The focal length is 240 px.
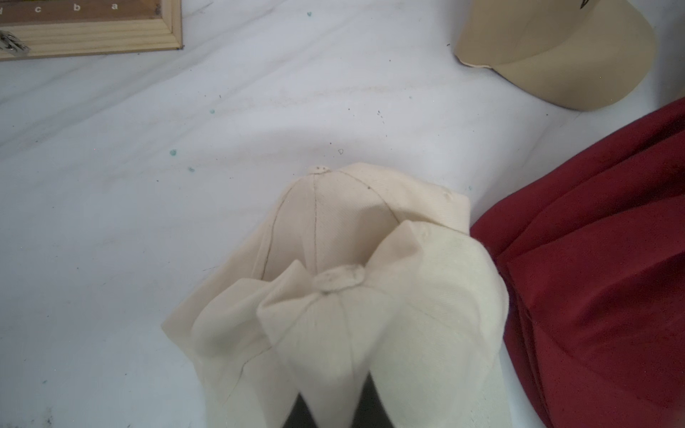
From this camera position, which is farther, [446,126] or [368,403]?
[446,126]

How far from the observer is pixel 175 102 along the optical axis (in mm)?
197

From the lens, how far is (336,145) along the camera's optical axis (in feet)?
0.662

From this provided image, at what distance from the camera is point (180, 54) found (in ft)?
0.673

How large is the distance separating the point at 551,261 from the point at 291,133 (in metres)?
0.194

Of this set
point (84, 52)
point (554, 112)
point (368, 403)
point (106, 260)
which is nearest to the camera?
point (368, 403)

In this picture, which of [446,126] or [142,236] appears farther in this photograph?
[446,126]

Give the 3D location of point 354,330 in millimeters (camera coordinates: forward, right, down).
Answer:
(75, 5, 36)

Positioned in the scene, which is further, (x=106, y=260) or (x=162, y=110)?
(x=162, y=110)

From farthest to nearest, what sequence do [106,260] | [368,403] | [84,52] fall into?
[84,52] → [106,260] → [368,403]

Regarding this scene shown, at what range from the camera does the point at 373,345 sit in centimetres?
7.7

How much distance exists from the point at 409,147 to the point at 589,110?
0.184 meters

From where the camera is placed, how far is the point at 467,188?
205mm

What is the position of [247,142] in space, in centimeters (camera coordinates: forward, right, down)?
(19.6, -7.5, -5.0)

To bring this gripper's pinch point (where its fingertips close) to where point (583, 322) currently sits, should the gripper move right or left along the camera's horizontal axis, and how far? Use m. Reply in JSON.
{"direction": "right", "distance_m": 0.133}

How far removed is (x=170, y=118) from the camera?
19.4cm

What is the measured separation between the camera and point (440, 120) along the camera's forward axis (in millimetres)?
215

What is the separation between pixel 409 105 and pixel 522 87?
11.1 cm

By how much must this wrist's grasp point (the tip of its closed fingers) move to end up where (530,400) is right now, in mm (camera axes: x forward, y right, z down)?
(73, 135, 76)

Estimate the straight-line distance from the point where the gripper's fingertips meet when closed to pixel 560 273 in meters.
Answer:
0.130

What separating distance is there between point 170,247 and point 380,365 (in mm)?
169

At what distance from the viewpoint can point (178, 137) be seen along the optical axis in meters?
0.191

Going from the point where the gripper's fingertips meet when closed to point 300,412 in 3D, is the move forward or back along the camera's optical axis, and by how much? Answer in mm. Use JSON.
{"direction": "back", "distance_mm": 36}

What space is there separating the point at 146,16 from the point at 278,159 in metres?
0.135

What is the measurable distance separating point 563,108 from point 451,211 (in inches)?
8.55

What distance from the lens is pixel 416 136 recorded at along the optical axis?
210 mm

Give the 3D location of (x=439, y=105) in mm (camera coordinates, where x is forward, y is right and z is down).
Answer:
(218, 91, -88)
